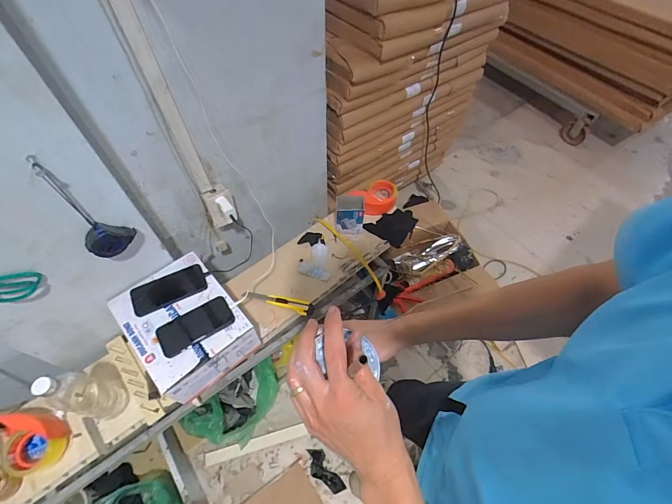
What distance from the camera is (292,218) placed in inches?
51.42

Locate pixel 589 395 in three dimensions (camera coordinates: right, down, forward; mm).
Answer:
(179, 101, 237)

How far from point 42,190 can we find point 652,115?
8.601 ft

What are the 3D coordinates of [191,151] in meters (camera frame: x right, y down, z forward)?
(-0.346, -0.243, 0.835)

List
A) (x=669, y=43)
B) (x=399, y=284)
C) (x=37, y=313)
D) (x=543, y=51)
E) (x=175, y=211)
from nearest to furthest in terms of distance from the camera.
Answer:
(x=37, y=313), (x=175, y=211), (x=399, y=284), (x=669, y=43), (x=543, y=51)

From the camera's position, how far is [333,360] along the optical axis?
320 mm

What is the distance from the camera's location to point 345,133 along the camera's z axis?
126.7 cm

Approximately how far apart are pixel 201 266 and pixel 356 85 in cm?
73.6

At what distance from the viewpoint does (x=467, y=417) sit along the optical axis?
40.9 cm

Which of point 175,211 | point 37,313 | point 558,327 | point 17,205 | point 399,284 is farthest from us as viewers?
point 399,284

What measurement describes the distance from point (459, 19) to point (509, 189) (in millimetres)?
1169

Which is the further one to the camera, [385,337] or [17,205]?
[17,205]

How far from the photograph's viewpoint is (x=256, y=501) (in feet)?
3.765

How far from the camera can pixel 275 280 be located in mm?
1029

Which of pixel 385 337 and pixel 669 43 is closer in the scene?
pixel 385 337

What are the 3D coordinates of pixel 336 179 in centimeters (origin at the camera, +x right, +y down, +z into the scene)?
(0.2, -30.3, 142.8)

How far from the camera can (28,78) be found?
0.480 meters

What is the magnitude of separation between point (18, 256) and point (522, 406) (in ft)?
2.664

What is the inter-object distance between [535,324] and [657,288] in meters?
0.190

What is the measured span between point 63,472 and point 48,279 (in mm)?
443

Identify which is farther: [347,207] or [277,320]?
[347,207]

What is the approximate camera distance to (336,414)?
12.23 inches

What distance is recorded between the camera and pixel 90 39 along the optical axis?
1.884 ft
